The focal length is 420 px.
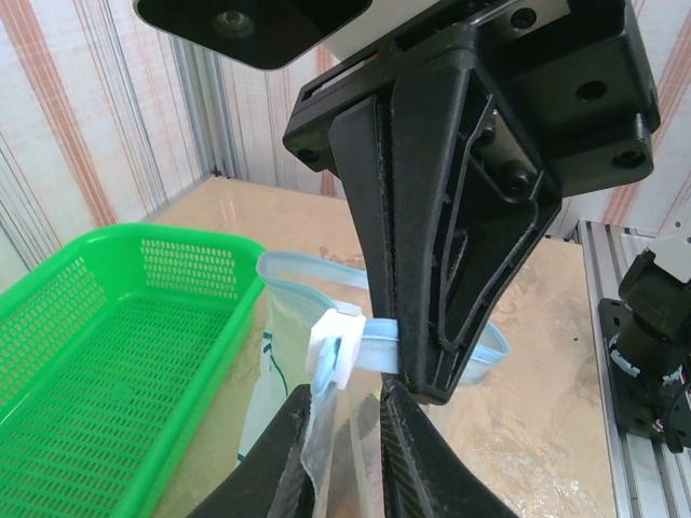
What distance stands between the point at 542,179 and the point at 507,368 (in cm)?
41.4

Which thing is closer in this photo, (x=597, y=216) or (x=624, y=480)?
(x=624, y=480)

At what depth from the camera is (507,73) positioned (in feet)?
0.36

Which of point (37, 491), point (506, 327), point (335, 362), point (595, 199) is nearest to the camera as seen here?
point (335, 362)

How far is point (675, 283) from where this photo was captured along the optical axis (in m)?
0.38

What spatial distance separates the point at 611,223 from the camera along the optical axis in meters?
0.71

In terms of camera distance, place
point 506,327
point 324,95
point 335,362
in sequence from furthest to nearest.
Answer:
point 506,327
point 324,95
point 335,362

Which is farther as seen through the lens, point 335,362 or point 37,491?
point 37,491

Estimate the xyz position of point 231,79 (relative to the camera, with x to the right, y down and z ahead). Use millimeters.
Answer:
(-212, -342, 810)

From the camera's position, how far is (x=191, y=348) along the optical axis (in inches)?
20.03

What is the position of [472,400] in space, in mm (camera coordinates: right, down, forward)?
(141, 155, 450)

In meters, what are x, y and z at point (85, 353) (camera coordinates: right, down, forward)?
(-0.307, 0.117, 0.501)

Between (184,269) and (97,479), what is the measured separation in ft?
0.84

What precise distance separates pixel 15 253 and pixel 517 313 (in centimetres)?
68.3

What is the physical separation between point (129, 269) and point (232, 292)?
148mm

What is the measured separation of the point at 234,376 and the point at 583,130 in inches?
17.36

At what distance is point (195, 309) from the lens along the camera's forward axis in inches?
22.03

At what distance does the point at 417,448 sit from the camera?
0.06m

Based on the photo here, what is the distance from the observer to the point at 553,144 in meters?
0.12

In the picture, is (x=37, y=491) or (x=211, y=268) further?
(x=211, y=268)

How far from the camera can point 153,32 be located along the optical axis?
711 millimetres

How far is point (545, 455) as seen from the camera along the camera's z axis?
1.319ft

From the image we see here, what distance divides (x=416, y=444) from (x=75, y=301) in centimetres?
56.1
